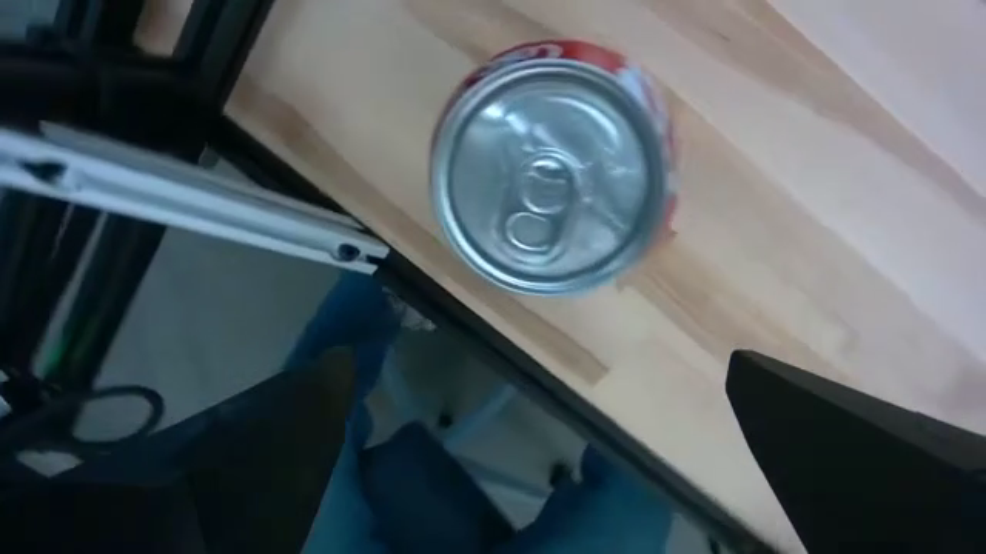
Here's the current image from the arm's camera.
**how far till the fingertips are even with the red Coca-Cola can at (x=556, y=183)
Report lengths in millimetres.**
30

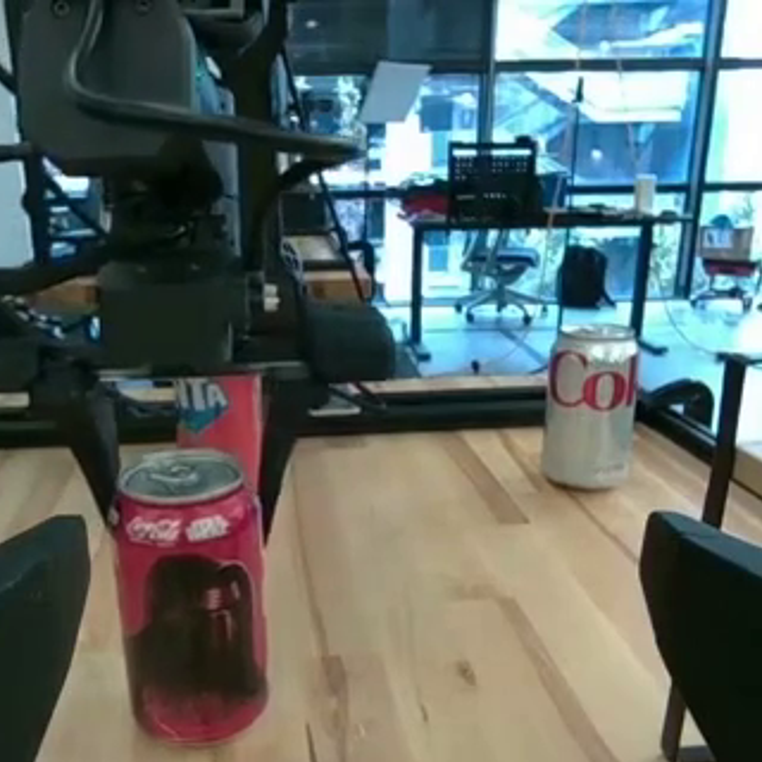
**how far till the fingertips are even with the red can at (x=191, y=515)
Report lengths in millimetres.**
192

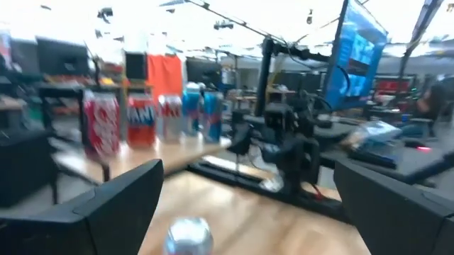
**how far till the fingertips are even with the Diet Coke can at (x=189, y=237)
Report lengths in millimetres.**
123

